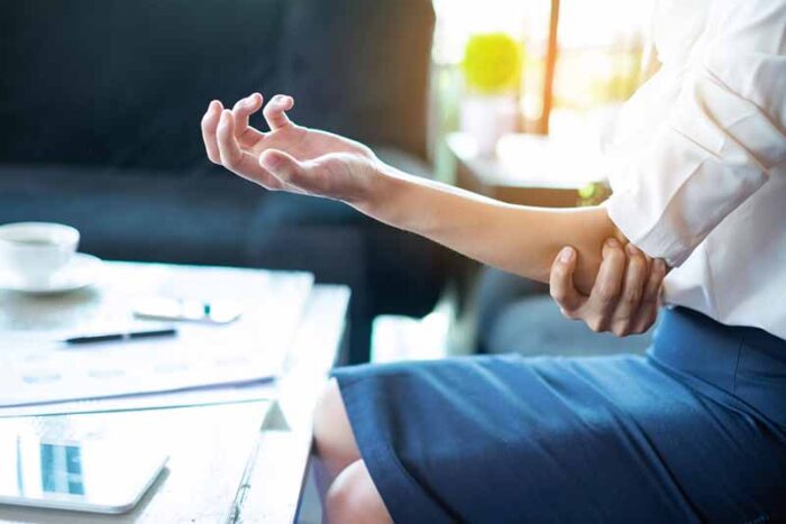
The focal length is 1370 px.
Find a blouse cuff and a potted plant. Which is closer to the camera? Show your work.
Blouse cuff: at (646, 230), depth ≈ 147.1 cm
Potted plant: at (491, 88), depth ≈ 321.3 cm
Comparison: 147.1 < 321.3
Closer: blouse cuff
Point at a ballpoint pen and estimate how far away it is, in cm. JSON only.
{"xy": [121, 336], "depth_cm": 167.0}
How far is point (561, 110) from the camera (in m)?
3.42
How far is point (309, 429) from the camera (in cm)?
157.9
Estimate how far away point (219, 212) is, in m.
2.79
